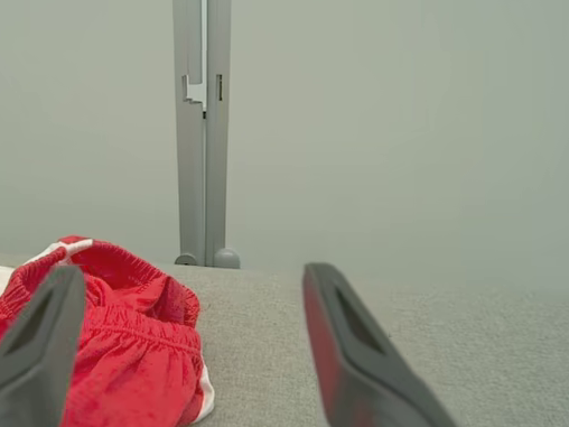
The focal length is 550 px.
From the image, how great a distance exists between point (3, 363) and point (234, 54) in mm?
709

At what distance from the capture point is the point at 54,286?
0.314 feet

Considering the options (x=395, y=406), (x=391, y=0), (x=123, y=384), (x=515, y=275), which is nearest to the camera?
(x=395, y=406)

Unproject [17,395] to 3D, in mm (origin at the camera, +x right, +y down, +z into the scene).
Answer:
(-38, 27, 74)

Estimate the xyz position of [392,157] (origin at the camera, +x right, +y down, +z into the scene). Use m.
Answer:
(0.140, -0.073, 0.787)

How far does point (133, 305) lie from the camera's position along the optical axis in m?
0.30

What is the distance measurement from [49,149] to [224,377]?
0.57 meters

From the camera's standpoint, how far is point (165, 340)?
0.30 meters

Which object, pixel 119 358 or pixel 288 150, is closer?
pixel 119 358

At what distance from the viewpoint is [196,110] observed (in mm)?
768

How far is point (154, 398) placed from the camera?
270mm

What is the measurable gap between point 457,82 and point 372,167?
0.14 m

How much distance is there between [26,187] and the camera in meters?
0.80

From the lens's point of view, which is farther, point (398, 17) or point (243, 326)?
point (398, 17)

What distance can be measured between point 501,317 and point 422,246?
0.36 m

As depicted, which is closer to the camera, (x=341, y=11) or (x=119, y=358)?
(x=119, y=358)

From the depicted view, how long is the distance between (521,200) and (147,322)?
0.63 metres

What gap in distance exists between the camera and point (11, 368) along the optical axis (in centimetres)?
7.7

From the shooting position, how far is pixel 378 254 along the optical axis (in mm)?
836

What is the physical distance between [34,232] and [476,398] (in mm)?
697

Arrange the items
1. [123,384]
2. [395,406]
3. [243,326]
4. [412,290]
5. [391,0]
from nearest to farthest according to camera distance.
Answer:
[395,406] → [123,384] → [243,326] → [412,290] → [391,0]

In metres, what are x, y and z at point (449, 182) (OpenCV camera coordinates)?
(0.213, -0.040, 0.795)

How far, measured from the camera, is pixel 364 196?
808 mm
